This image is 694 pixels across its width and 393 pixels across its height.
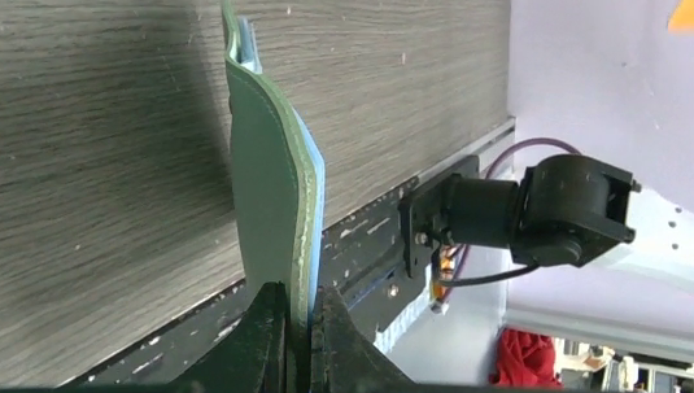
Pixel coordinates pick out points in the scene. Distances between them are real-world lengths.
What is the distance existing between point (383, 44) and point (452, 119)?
17.2 centimetres

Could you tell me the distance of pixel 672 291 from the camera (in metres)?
0.759

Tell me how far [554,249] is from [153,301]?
32.9cm

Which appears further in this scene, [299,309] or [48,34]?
[48,34]

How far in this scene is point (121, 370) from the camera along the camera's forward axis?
0.213 m

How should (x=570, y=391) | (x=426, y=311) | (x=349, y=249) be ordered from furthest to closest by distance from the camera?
(x=426, y=311), (x=349, y=249), (x=570, y=391)

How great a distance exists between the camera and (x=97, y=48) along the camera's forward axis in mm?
195

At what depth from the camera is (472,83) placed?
61.1cm

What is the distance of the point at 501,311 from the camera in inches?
32.69

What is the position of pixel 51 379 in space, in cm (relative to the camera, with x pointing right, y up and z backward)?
(-10.4, -6.4, -18.5)

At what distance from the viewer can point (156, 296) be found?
0.227 meters

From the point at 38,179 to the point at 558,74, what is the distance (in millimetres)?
688

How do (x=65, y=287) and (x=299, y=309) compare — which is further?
(x=65, y=287)

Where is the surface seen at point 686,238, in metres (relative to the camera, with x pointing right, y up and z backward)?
(0.262, -0.033, -0.450)

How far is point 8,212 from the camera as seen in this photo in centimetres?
16.9

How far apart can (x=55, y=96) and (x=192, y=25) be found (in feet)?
0.243

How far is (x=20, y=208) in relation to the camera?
172mm

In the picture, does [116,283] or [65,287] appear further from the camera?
[116,283]

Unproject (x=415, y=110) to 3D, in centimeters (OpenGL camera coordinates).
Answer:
(5.5, 7.0, -47.2)

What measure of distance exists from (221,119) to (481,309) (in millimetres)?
551

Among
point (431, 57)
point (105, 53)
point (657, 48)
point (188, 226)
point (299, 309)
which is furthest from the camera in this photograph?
point (657, 48)

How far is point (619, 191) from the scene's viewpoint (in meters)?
0.460

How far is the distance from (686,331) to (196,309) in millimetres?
741
